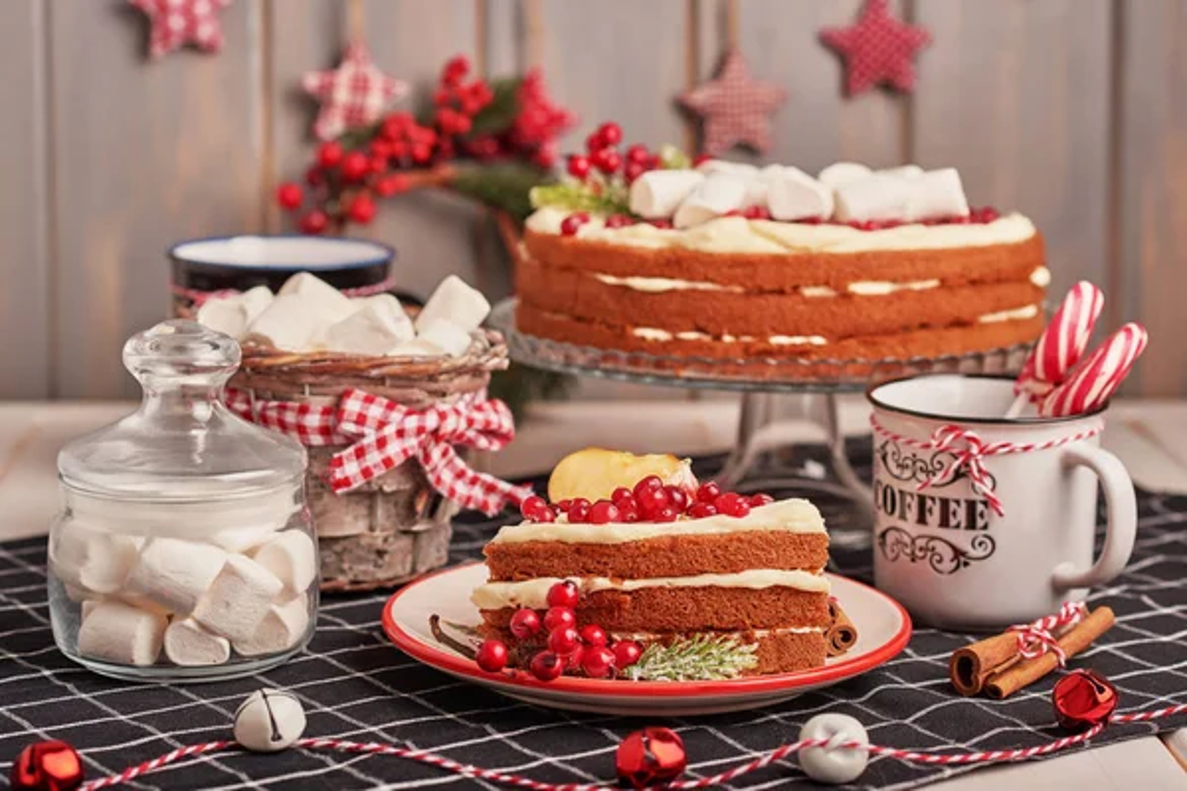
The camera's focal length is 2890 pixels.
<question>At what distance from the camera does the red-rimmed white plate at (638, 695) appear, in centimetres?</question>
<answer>approx. 105.2 cm</answer>
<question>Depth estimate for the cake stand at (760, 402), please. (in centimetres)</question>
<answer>approx. 143.8 cm</answer>
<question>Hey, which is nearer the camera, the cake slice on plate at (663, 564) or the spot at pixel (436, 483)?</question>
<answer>the cake slice on plate at (663, 564)</answer>
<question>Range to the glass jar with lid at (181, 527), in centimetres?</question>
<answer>approx. 109.9 cm</answer>
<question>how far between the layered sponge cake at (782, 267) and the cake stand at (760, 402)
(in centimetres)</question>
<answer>approx. 14.6 cm</answer>
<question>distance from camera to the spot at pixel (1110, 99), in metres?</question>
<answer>approx. 1.743 m</answer>
